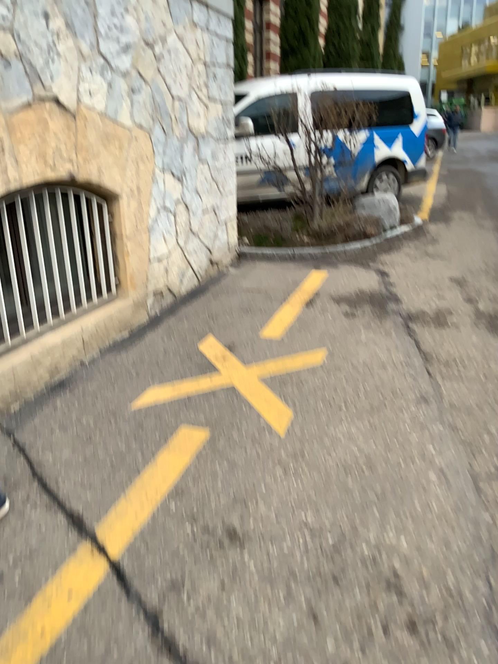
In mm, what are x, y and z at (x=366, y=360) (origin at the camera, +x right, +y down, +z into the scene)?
(722, 220, 3361)

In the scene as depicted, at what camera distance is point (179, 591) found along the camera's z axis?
1706 mm

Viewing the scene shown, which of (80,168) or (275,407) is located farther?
(80,168)

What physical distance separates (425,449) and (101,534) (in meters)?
1.42

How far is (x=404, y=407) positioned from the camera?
2809mm

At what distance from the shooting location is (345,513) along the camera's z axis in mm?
2049

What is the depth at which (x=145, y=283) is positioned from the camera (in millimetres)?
3861

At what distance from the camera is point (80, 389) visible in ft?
9.80

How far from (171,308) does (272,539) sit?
8.54 ft

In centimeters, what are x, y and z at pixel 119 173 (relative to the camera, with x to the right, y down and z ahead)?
(-80, -94, 342)

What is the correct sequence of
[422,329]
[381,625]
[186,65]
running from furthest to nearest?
[186,65]
[422,329]
[381,625]

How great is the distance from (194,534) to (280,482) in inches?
17.3

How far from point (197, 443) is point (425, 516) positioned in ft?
3.33

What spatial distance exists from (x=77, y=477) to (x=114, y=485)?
6.7 inches

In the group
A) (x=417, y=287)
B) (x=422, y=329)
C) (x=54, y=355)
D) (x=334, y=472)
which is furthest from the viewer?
(x=417, y=287)

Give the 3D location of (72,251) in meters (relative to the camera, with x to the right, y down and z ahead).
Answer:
(-1.01, -0.42, 3.16)

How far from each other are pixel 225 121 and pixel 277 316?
202cm

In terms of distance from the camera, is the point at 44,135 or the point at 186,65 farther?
the point at 186,65

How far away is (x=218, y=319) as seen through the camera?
4.08 m

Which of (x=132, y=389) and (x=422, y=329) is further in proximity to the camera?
(x=422, y=329)

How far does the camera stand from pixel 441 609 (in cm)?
165

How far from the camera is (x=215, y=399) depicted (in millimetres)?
2861

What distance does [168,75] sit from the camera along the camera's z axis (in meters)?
3.85
